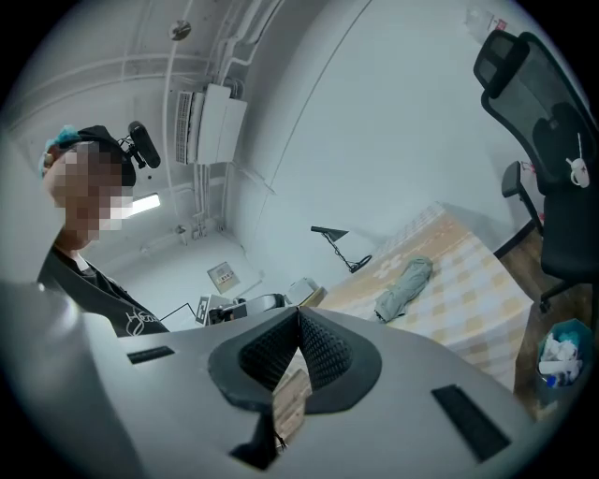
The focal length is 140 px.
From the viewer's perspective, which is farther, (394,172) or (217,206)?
(217,206)

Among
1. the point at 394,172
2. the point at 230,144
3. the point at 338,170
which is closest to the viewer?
the point at 394,172

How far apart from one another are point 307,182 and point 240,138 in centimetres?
142.1

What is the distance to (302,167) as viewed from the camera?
136.1cm

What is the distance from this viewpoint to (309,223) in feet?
5.187

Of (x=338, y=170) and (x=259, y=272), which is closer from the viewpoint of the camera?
(x=338, y=170)

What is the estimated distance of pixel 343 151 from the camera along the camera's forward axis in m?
1.052

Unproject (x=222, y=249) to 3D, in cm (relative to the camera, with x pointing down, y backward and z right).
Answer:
(25.5, -286.1, -167.9)

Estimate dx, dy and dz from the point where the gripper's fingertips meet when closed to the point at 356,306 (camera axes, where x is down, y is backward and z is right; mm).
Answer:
(246, -450, 253)

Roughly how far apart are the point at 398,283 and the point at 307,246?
140.2cm

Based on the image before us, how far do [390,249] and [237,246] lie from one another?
3003 millimetres

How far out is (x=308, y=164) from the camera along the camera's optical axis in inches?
51.42

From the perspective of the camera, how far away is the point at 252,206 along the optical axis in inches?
86.15

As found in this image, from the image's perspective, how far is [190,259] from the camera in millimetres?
2407

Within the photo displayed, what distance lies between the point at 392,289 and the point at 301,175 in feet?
4.427

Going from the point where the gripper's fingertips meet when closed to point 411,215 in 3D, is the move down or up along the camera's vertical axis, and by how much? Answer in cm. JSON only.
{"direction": "up", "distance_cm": 21.8}

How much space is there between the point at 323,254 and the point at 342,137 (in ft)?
3.934

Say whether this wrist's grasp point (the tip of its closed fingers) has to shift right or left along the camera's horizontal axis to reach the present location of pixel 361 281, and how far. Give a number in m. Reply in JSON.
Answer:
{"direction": "right", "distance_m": 0.370}

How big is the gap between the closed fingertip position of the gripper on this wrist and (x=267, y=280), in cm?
287.2

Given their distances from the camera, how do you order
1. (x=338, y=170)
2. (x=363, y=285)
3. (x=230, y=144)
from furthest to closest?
(x=230, y=144)
(x=338, y=170)
(x=363, y=285)

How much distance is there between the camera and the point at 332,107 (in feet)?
3.054

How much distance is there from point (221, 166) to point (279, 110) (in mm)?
1442

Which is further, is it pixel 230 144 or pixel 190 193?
pixel 190 193

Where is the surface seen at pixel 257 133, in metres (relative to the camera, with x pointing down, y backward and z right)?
(-1.356, -1.557, -0.538)

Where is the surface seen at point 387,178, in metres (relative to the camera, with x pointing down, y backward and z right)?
(-0.446, -0.917, 0.665)

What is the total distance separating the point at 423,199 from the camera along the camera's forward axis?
2.625 ft

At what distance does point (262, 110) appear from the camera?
1365 mm
